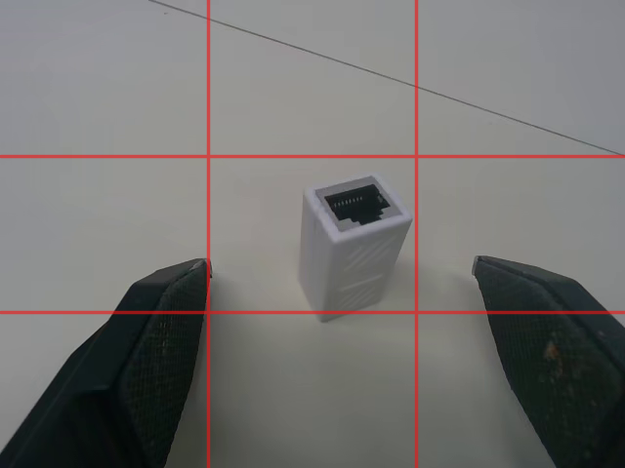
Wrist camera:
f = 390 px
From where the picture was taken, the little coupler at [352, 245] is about 85mm away.
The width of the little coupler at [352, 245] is 25mm.
